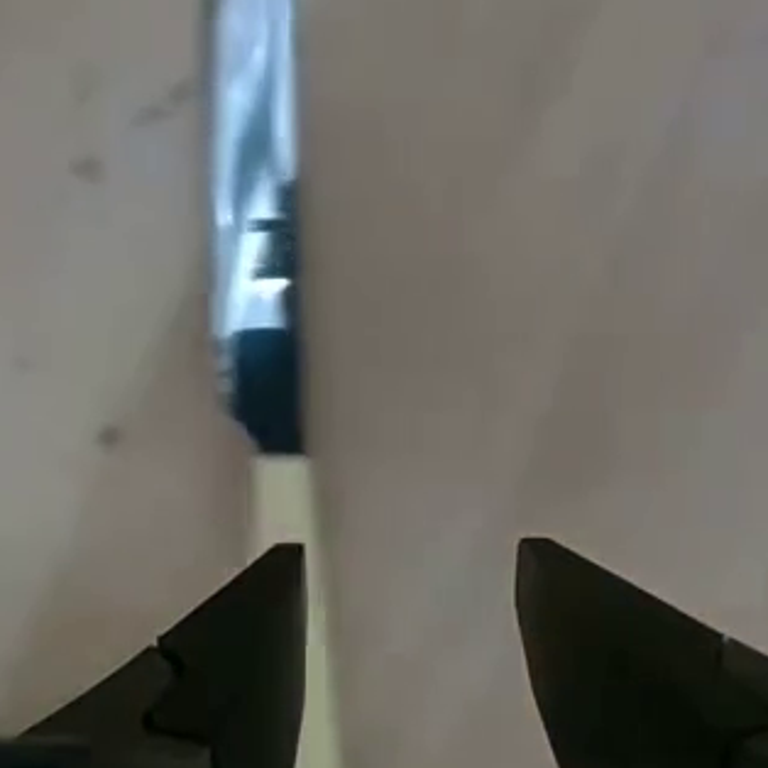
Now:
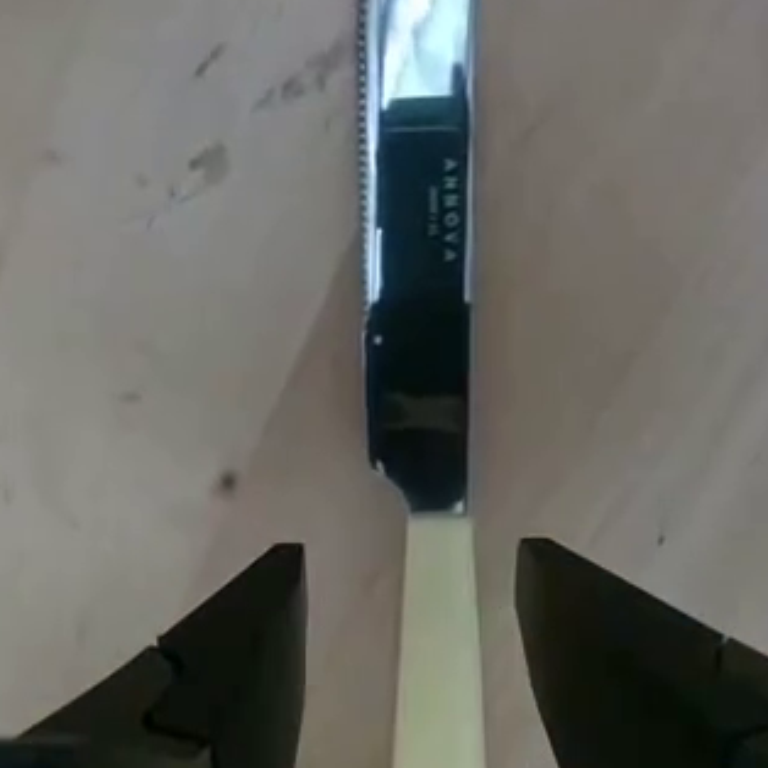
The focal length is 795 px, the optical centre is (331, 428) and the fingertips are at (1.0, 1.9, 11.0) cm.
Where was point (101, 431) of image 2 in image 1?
out of view
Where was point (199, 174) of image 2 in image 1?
[81, 180]
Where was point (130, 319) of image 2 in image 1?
[23, 299]
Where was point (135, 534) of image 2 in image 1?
[26, 483]
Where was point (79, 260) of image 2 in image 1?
out of view
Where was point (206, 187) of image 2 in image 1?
[87, 189]
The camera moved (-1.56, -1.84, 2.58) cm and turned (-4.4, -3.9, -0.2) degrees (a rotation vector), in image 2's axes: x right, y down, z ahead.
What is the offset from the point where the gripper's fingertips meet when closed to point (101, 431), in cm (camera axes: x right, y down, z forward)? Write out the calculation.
Same point in image 1: out of view, so can't triangulate
Depth by eye: about 12.1 cm
Right of the camera = (x - centre x) * depth / focal length = (101 - 331) * 12.1 / 795 = -3.5 cm
Down from the camera = (y - centre y) * depth / focal length = (431 - 428) * 12.1 / 795 = 0.0 cm
From the fingertips = (right, down, depth) - fingertips = (-3.5, 0.0, 12.1) - (1.0, 1.9, 11.0) = (-4.5, -1.9, 1.1) cm
Would the fingertips close on that exact spot? no
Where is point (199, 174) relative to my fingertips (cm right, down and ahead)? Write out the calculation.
Same point in image 1: (81, 180)
Lens distortion: small
Without the rotation = (81, 180) rotated by (4.4, 3.9, 0.2) degrees = (134, 116)
Shift in x = 134 - 199 = -65 px
Pixels from centre = 134 - 331 = -197 px
Depth = (focal length * move right - pixels from centre * move ahead) / shift = (795 * (-1.56) - (-197) * 2.58) / (-65) = (-1240.2 - (-508.26)) / (-65) = -731.94 / (-65) = 11.3 cm
Right of the camera = (x - centre x) * depth / focal length = (199 - 331) * 11.3 / 795 = -1.9 cm
Down from the camera = (y - centre y) * depth / focal length = (174 - 428) * 11.3 / 795 = -3.6 cm
From the fingertips = (right, down, depth) - fingertips = (-1.9, -3.6, 11.3) - (1.0, 1.9, 11.0) = (-2.9, -5.5, 0.3) cm
Would the fingertips close on that exact spot? no
